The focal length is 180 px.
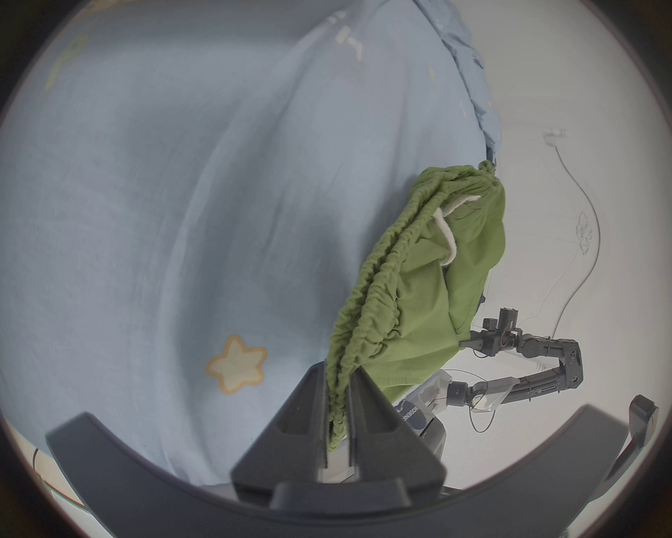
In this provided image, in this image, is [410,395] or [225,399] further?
[410,395]

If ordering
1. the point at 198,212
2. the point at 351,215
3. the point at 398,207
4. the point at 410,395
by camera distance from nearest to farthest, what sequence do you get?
the point at 198,212 < the point at 351,215 < the point at 398,207 < the point at 410,395

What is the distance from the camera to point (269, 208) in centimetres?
8.4

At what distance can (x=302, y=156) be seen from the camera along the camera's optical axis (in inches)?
3.49

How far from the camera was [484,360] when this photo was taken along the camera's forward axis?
0.675 metres

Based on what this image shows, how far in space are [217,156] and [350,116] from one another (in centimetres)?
9.4

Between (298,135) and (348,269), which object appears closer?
(298,135)

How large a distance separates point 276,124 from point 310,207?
0.048 metres

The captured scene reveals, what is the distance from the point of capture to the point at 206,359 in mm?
72

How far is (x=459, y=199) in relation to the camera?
0.142 m

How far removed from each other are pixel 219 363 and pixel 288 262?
6.5 cm

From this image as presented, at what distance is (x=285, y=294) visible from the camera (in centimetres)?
9.8

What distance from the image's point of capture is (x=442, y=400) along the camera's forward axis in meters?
0.441

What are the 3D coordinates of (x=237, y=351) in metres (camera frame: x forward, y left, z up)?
(0.083, 0.051, -0.043)

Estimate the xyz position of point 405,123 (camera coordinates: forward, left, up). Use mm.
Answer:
(145, -69, 146)

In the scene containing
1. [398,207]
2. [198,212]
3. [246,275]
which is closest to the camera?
[198,212]

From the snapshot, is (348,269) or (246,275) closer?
(246,275)

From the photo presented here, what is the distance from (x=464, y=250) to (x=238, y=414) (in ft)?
0.908

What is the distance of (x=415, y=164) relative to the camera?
16.7cm

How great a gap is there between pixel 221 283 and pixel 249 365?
0.049m

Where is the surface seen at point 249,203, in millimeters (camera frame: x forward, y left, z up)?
(76, 40, 30)

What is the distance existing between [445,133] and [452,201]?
0.179m

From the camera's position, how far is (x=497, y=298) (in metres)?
0.737
